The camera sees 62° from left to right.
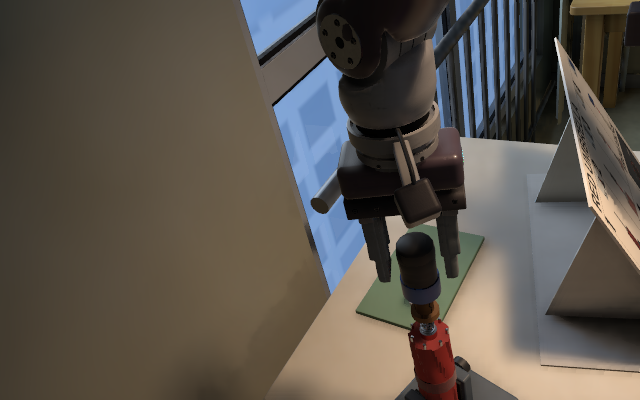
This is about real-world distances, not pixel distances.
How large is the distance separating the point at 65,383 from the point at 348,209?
36.5 centimetres

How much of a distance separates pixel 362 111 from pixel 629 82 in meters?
2.612

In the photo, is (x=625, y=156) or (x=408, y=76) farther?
(x=625, y=156)

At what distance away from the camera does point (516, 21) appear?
1761mm

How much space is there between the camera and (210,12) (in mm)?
661

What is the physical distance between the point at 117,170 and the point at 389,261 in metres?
0.307

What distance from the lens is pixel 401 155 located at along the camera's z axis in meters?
0.368

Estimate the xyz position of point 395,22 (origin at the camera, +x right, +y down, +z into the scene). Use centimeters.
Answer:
(4.4, -10.4, 31.5)

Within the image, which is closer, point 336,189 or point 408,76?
point 408,76

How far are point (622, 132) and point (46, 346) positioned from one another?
236.2 cm

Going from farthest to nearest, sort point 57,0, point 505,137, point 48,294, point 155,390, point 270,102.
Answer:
point 505,137
point 270,102
point 155,390
point 48,294
point 57,0

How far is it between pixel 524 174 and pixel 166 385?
72.5cm

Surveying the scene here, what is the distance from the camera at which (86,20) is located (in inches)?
20.60

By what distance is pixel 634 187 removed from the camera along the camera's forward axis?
30.41 inches

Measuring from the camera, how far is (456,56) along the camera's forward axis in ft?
5.054

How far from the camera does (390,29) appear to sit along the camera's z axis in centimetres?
32.1

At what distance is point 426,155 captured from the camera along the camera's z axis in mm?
394

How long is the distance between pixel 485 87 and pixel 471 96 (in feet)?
0.429

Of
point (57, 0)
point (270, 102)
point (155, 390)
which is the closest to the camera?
point (57, 0)

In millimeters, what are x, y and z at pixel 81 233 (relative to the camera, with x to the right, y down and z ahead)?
(-245, 34, 551)

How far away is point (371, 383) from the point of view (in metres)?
0.731

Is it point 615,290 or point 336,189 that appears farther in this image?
point 336,189

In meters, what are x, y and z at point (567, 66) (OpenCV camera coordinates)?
(0.368, -0.198, 0.798)
